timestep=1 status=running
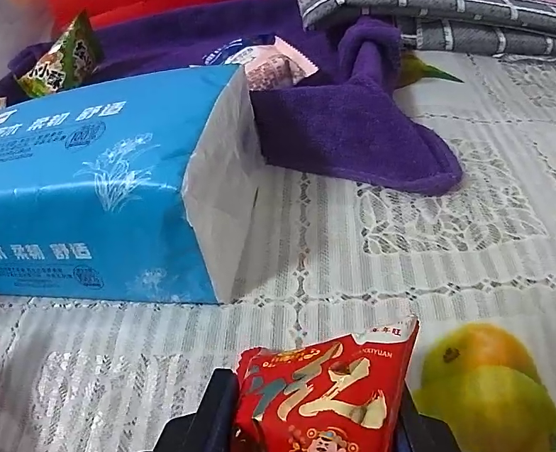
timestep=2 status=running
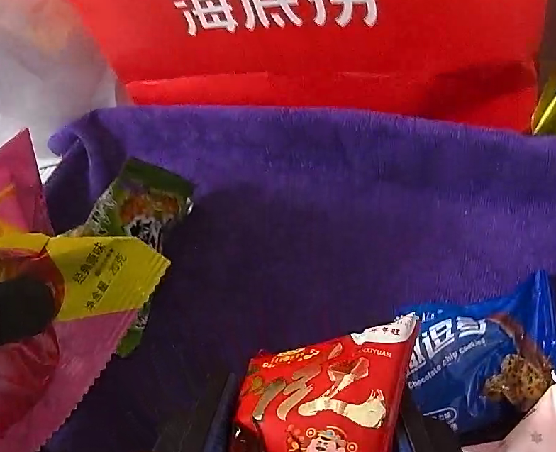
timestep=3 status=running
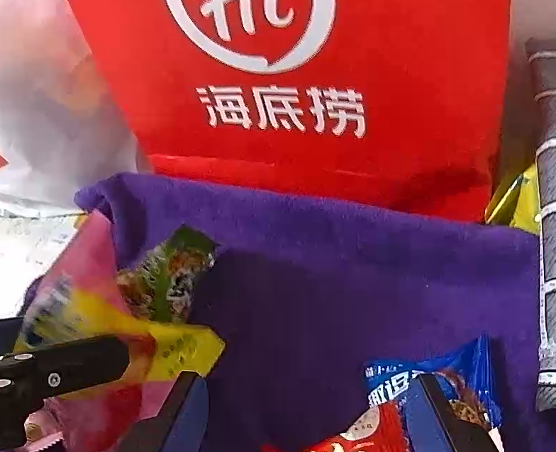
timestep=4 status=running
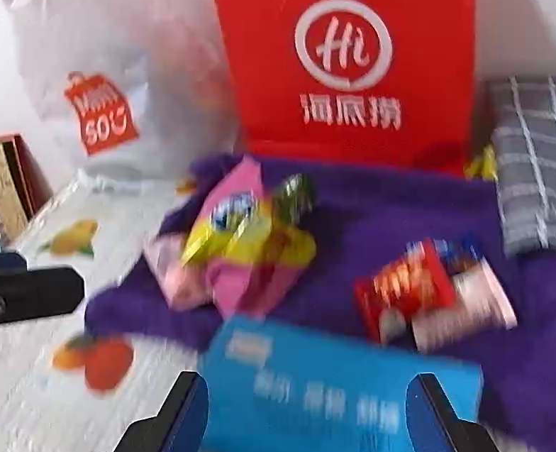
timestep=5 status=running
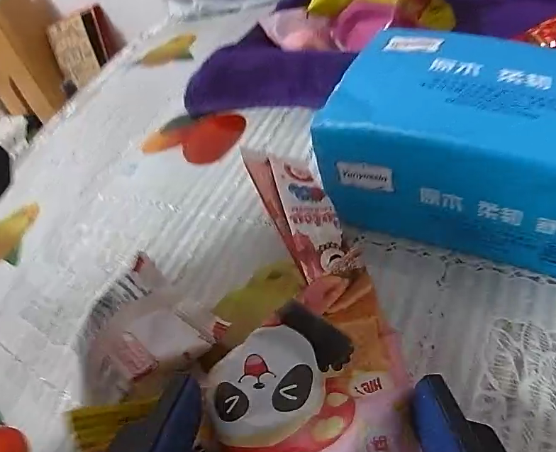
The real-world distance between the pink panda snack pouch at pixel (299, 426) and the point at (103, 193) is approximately 239 millimetres.
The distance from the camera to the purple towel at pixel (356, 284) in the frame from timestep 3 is 236 millimetres.
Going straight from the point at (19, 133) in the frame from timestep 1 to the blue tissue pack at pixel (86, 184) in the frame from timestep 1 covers 66 millimetres.
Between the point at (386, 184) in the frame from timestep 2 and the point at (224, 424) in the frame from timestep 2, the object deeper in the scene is the point at (386, 184) in the frame from timestep 2.
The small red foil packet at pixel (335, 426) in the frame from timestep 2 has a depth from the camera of 82 millimetres.
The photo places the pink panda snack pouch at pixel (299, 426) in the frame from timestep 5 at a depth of 93 millimetres.
